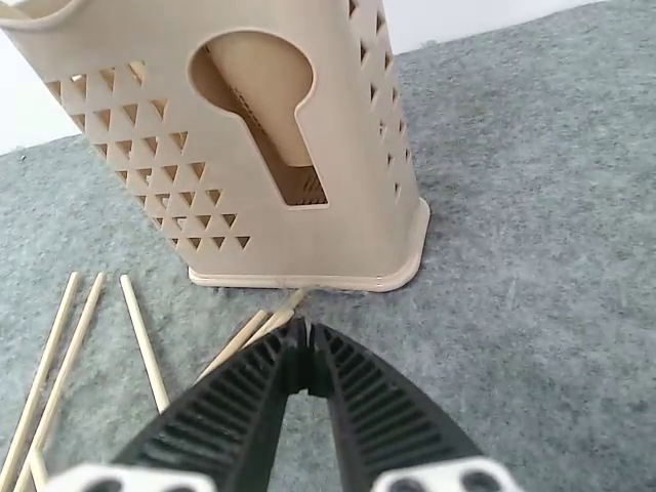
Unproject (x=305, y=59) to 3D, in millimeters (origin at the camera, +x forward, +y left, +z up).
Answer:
(157, 11, 63)

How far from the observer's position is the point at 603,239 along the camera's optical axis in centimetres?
22.3

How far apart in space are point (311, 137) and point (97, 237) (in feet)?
0.801

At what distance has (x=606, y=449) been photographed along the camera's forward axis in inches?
6.57

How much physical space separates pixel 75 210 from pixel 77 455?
8.68 inches

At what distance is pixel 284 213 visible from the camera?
0.712 feet

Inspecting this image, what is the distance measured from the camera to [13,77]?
47.5 cm

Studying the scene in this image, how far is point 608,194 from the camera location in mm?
239

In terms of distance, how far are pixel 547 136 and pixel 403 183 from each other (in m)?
0.115

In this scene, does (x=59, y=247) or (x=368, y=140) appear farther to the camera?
(x=59, y=247)

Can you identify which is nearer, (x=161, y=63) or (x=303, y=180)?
(x=161, y=63)

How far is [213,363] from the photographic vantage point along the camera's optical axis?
0.787 feet

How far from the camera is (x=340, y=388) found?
101 millimetres

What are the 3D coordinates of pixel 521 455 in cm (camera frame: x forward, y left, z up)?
(17.4, -6.8, -7.8)

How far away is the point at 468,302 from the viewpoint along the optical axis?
22.2 cm

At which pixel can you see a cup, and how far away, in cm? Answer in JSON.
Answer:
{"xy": [261, 92], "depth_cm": 17.5}

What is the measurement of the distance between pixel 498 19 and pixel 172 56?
320 mm

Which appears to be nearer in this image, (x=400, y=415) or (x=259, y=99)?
(x=400, y=415)
